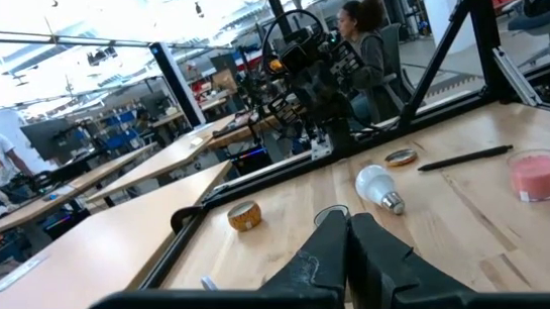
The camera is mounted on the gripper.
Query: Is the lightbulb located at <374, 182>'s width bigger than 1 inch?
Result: yes
